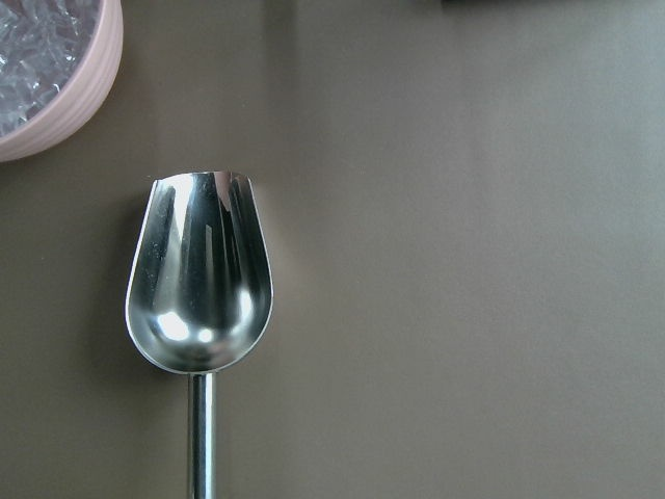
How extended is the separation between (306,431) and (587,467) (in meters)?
0.207

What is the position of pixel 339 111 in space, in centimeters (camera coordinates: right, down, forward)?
(0.4, -10.5, 37.0)

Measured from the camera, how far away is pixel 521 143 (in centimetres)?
36.9

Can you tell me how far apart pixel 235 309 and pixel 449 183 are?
0.185 metres

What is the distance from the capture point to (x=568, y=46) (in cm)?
37.5

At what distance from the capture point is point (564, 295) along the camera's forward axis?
36.0 centimetres

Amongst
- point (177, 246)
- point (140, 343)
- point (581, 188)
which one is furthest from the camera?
point (581, 188)

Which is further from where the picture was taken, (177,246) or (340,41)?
(340,41)

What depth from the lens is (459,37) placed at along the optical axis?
0.375 m

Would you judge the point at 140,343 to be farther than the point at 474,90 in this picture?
No

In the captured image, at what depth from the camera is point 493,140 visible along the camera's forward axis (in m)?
0.369

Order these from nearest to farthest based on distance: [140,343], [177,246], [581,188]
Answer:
[140,343], [177,246], [581,188]

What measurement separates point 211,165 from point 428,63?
0.185 metres

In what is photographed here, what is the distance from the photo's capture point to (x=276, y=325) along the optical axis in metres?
0.358

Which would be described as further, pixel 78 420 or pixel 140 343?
pixel 78 420

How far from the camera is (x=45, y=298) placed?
0.359m

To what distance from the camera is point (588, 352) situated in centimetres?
35.6

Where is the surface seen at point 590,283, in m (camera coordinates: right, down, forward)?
(0.193, 0.027, 0.360)

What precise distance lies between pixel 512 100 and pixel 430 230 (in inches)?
4.73

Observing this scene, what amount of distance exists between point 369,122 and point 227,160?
0.113 meters

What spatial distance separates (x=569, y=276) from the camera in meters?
0.361

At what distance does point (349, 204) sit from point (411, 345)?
116 millimetres

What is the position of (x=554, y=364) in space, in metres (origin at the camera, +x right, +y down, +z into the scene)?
(0.163, 0.086, 0.356)
